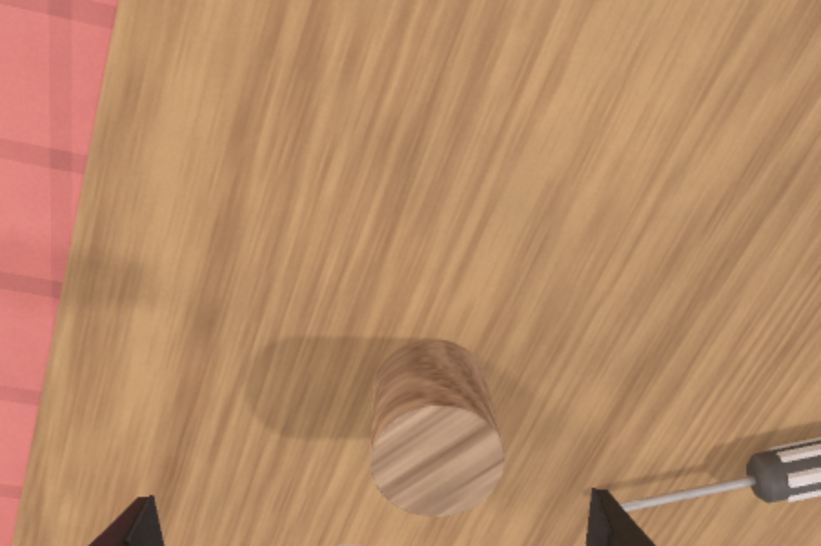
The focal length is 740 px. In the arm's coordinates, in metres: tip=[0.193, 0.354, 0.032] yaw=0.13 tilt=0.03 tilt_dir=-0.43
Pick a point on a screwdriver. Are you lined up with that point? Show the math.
Screwdriver: at (800, 470)
Going straight down, the gripper lands at: (381, 298)
Gap right in the picture ≈ 0.165 m
Gap up in the picture ≈ -0.070 m
Picture right, in the arm's axes = (cos(yaw), sin(yaw)) = (cos(0.13), sin(0.13)) = (0.992, 0.130)
Picture up, in the arm's axes = (-sin(yaw), cos(yaw)) = (-0.130, 0.992)
Move = gap right · picture right + gap up · picture up = 0.165 · (0.992, 0.130) + (-0.070) · (-0.130, 0.992) = (0.173, -0.048) m
Goal = tip + move = (0.193, 0.354) + (0.173, -0.048) = (0.366, 0.306) m
Length of the move = √(0.173² + (-0.048)²) = 0.180 m
Lined up (within 0.02 m)? 0.180 ≥ 0.02, so no
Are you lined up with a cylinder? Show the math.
Cylinder: at (434, 430)
Going straight down, the gripper lands at: (381, 298)
Gap right in the picture ≈ 0.017 m
Gap up in the picture ≈ -0.026 m
Picture right, in the arm's axes = (cos(yaw), sin(yaw)) = (cos(0.13), sin(0.13)) = (0.992, 0.130)
Picture up, in the arm's axes = (-sin(yaw), cos(yaw)) = (-0.130, 0.992)
Move = gap right · picture right + gap up · picture up = 0.017 · (0.992, 0.130) + (-0.026) · (-0.130, 0.992) = (0.020, -0.024) m
Goal = tip + move = (0.193, 0.354) + (0.020, -0.024) = (0.213, 0.330) m
Length of the move = √(0.020² + (-0.024)²) = 0.031 m
Lined up (within 0.02 m)? 0.031 ≥ 0.02, so no
